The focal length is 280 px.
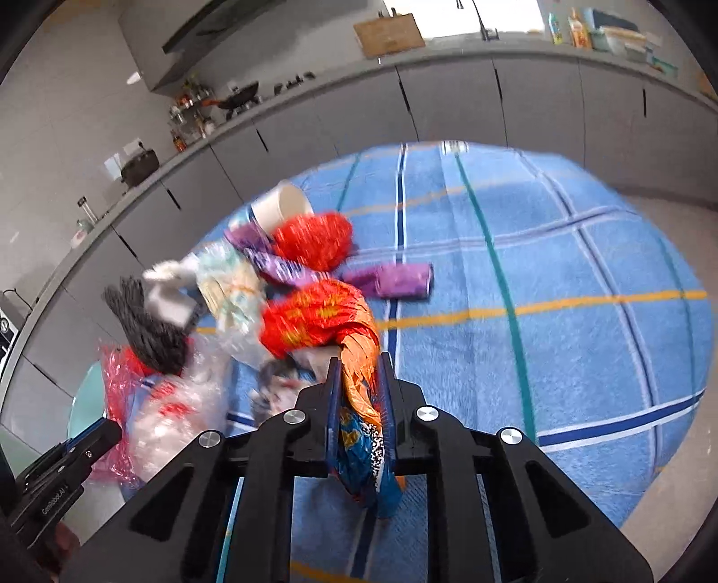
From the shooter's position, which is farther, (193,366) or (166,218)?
(166,218)

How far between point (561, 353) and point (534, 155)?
0.870ft

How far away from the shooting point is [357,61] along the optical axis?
50.17 inches

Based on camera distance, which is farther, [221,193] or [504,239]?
[221,193]

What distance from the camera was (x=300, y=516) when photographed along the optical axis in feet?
0.35

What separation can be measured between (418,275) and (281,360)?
102 millimetres

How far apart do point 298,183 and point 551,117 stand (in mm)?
1191

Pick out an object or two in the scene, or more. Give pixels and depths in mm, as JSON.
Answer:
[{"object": "table", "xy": [561, 278], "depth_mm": 145}, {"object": "purple wrapper", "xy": [399, 280], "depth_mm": 184}, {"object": "white cup", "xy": [282, 204], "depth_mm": 263}, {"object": "orange wrapper", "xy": [332, 318], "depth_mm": 132}]

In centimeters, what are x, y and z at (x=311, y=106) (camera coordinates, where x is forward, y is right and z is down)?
(112.8, -21.6, -92.6)

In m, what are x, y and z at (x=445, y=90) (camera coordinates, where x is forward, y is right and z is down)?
(0.908, 0.386, -0.877)

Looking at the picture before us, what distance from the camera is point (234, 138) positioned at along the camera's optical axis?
1.35 meters

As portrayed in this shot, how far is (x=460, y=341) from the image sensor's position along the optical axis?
151mm

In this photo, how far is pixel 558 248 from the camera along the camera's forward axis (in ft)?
0.53

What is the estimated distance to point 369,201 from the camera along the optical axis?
1.008ft

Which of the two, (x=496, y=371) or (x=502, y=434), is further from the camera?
(x=496, y=371)

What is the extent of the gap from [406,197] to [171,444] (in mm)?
299

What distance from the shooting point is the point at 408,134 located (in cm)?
112.9

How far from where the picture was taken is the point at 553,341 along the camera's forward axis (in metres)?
0.12
